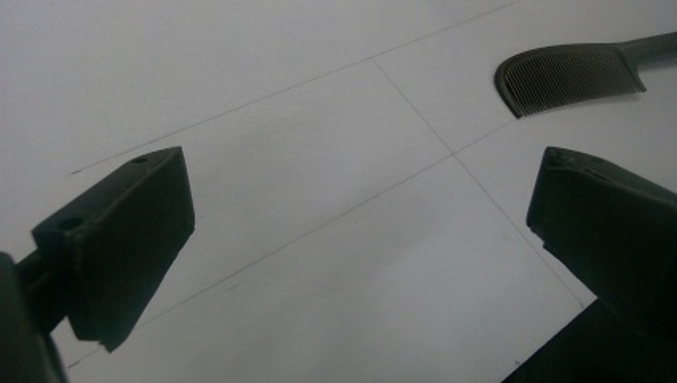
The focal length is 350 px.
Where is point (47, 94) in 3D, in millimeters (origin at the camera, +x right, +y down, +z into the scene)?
(-174, -58, 205)

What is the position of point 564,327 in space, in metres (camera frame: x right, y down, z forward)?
(0.115, 0.069, 0.174)

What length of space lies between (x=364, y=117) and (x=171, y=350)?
165 mm

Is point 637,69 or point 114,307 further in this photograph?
point 637,69

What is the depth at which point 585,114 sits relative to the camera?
0.796ft

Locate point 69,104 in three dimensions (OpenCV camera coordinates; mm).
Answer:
(-160, -52, 204)

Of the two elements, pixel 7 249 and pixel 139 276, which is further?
pixel 7 249

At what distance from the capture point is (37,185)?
0.179 m

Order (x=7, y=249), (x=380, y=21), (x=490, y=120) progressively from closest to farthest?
(x=7, y=249), (x=490, y=120), (x=380, y=21)

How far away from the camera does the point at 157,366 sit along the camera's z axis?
0.490 ft

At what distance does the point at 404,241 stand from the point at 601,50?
8.67 inches

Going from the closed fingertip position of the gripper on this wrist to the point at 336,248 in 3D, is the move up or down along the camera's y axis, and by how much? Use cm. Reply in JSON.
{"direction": "down", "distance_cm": 3.4}

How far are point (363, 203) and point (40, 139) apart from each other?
18.3cm

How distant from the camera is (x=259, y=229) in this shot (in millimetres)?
182

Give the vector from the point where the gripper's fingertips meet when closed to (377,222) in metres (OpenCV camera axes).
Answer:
(0.017, 0.022, 0.083)

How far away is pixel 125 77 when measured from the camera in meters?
0.217

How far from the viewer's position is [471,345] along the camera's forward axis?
0.547ft

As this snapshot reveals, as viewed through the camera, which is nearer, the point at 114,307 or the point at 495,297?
the point at 114,307

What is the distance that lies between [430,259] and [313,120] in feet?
0.355

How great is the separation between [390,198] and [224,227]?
0.092 meters

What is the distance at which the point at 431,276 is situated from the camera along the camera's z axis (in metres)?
0.180

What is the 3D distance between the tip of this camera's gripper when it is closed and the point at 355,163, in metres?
0.100

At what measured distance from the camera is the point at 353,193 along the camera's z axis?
197 millimetres

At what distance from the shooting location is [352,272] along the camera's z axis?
6.96 inches

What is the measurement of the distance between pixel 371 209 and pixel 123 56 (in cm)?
18.9

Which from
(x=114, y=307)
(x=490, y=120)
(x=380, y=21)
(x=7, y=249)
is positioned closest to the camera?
(x=114, y=307)

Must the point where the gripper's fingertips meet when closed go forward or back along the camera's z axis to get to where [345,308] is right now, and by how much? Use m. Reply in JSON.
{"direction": "forward", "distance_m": 0.061}
